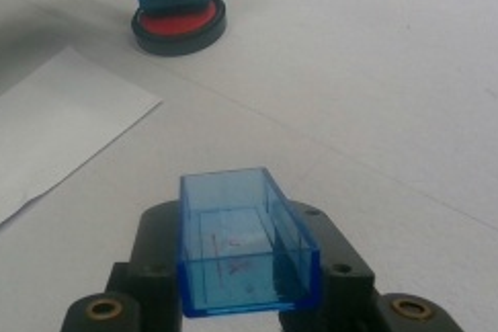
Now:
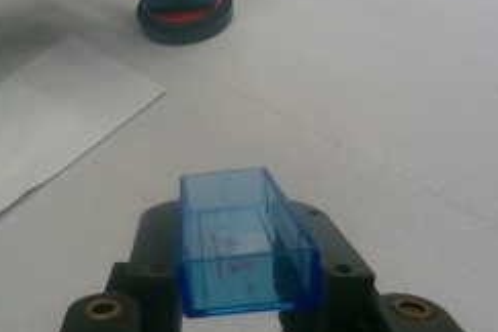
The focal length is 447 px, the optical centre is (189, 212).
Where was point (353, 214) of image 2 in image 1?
[348, 218]
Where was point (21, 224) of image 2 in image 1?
[21, 235]
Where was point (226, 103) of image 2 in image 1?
[221, 112]
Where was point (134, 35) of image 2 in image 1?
[130, 47]
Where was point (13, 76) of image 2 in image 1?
[11, 90]
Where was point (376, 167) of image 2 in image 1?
[369, 171]
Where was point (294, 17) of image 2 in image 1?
[286, 26]
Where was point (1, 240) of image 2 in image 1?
[1, 252]
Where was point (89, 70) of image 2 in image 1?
[86, 82]
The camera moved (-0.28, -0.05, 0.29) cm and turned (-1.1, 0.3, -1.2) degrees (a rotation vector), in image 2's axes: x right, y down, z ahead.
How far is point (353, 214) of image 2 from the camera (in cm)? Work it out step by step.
Match in image 1: (348, 218)
Lens distortion: small
With the camera's turn undone = (348, 218) rotated by (1.1, -0.3, 1.2) degrees = (345, 213)
Shift in x = 345 - 353 = -8 px, too small to triangulate
Depth by eye ≈ 21.1 cm
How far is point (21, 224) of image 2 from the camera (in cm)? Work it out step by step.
Match in image 1: (21, 235)
Lens distortion: small
With the camera's turn undone = (21, 235) rotated by (1.1, -0.3, 1.2) degrees = (18, 223)
Shift in x = 18 - 21 = -3 px, too small to triangulate
Depth by eye ≈ 23.6 cm
